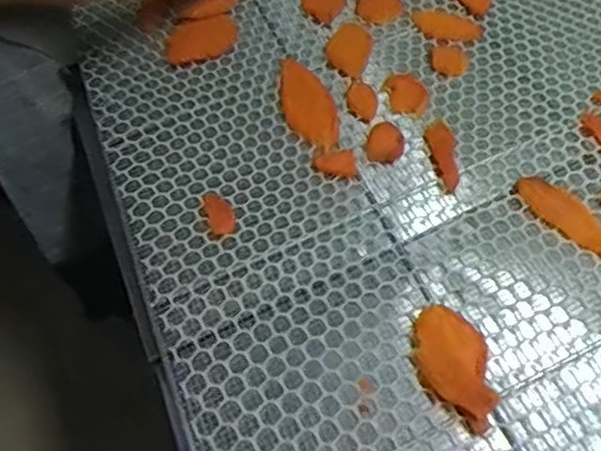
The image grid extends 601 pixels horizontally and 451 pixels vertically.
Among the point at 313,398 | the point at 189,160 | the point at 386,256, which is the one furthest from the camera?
the point at 189,160

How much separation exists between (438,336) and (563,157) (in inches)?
11.15

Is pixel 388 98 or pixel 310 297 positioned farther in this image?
pixel 388 98

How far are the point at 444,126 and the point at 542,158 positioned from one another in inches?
4.85

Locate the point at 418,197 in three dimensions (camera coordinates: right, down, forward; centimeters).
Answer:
(13.5, -3.2, 75.7)

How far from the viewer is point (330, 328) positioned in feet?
2.25

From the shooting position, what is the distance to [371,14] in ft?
3.01

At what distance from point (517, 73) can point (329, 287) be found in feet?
1.23

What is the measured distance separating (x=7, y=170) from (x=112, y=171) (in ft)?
0.53

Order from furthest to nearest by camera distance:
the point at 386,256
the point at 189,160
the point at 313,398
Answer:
the point at 189,160 > the point at 386,256 > the point at 313,398

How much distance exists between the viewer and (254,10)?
0.94 m

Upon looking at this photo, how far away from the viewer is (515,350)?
25.76 inches

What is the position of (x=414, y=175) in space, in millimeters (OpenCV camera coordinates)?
(133, -59, 771)

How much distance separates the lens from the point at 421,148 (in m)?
0.79

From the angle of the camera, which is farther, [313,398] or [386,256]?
[386,256]

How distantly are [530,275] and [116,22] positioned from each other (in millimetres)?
689

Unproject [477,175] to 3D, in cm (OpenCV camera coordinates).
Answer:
(20.6, -5.8, 75.9)

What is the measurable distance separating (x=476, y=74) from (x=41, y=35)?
0.54 metres

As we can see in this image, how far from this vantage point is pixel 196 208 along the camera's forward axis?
30.56 inches

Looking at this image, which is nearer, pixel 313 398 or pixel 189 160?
pixel 313 398

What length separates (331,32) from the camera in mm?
906

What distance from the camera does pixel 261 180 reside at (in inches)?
31.10

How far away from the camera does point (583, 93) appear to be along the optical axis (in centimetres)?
79.6
